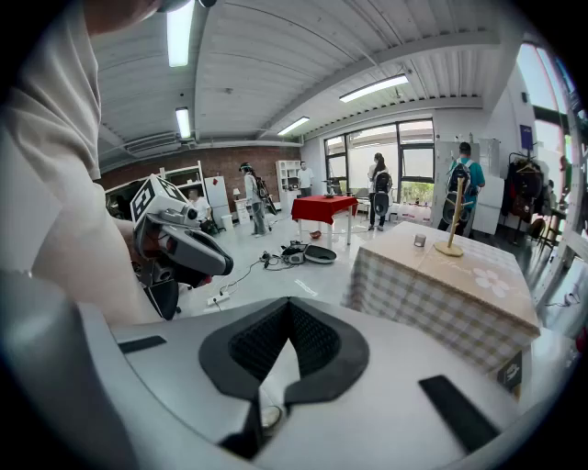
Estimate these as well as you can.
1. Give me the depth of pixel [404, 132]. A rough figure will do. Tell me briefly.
Along the camera's viewing axis, pixel [404, 132] is 8 feet out.
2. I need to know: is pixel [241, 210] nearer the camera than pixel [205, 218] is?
No.
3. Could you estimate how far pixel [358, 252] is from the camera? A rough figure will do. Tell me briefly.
The depth of pixel [358, 252] is 2 feet.
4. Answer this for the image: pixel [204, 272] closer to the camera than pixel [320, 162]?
Yes.
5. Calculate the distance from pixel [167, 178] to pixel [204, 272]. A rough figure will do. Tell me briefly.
The actual distance between pixel [167, 178] and pixel [204, 272] is close to 15 feet.
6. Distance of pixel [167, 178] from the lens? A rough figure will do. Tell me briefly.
The camera is separated from pixel [167, 178] by 10 feet.
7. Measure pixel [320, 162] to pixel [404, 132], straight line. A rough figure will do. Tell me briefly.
Taking depth into account, pixel [320, 162] and pixel [404, 132] are 9 feet apart.
